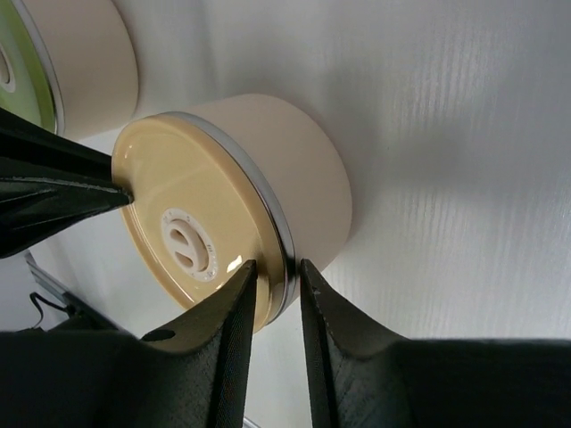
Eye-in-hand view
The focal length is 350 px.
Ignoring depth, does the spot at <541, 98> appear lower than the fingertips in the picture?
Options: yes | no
no
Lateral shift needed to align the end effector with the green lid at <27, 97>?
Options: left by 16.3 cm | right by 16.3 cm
left by 16.3 cm
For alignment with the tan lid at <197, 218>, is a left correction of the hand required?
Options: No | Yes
Yes
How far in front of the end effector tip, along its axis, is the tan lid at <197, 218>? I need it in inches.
0.9 in
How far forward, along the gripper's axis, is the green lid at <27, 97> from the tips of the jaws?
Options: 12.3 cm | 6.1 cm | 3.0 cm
12.3 cm
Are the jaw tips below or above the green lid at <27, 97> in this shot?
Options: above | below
below
